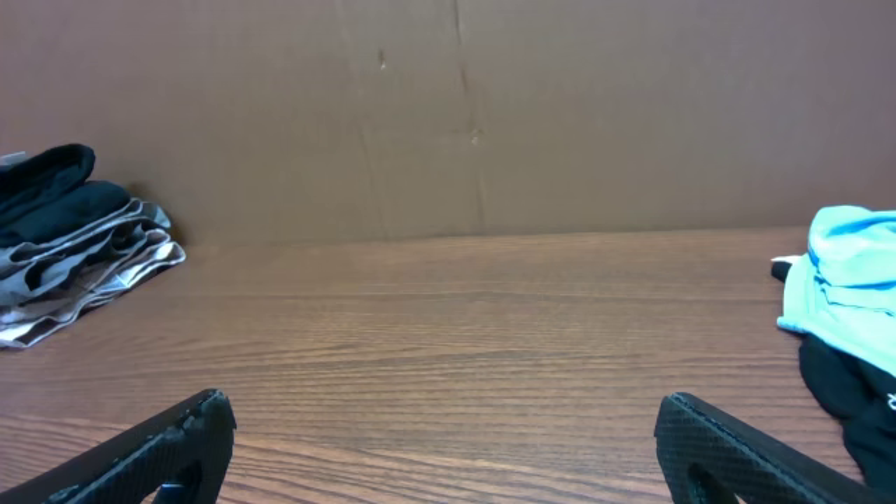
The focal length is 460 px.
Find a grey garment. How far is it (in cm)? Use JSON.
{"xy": [107, 280], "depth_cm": 61.5}
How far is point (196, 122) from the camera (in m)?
0.650
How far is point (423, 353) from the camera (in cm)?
42.0
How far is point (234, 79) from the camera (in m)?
0.609
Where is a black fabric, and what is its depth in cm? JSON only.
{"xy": [98, 198], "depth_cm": 61.7}
